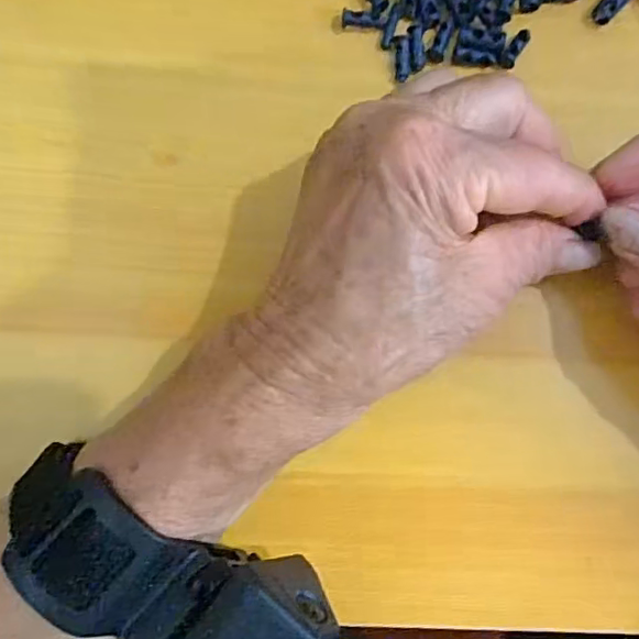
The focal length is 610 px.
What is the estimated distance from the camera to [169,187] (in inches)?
9.22

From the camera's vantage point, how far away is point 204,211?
9.16 inches

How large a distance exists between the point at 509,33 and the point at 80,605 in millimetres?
240

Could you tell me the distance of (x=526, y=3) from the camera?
0.235m

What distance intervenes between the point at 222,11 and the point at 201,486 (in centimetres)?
17.5

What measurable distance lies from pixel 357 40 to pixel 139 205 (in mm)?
105

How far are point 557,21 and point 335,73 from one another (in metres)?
0.090

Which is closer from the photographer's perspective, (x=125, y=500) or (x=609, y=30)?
(x=125, y=500)

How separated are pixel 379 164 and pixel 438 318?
45 millimetres

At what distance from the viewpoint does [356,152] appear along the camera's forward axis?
0.547ft

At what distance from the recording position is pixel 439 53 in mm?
235

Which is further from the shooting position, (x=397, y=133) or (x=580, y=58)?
(x=580, y=58)

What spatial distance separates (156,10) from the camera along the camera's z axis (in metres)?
0.238

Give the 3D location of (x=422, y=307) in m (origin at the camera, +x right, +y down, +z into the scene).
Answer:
(0.029, -0.003, 0.168)

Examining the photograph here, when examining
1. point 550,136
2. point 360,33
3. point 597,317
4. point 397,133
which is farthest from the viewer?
point 360,33

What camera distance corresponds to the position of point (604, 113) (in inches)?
9.26

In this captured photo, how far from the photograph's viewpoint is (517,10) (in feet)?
0.771

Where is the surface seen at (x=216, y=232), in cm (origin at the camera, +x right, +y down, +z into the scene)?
(-3.8, -3.2, 23.2)

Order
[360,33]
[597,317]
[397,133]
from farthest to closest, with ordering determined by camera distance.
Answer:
[360,33], [597,317], [397,133]

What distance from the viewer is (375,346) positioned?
166 millimetres

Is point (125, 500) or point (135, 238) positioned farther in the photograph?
point (135, 238)

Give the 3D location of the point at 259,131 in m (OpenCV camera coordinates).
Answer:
(-0.022, -0.070, 0.233)
